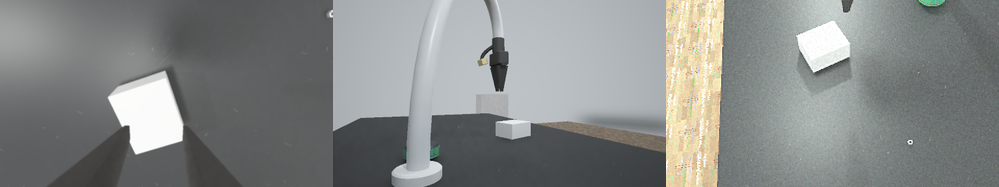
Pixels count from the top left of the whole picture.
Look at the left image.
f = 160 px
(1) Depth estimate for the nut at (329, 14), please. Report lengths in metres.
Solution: around 0.245 m
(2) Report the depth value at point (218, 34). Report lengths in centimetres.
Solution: around 25.6 cm
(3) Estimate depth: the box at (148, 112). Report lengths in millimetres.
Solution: around 237 mm
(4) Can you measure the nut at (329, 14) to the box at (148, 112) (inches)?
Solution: around 12.6 in
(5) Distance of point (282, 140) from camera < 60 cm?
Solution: yes
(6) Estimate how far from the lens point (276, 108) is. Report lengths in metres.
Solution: around 0.302 m
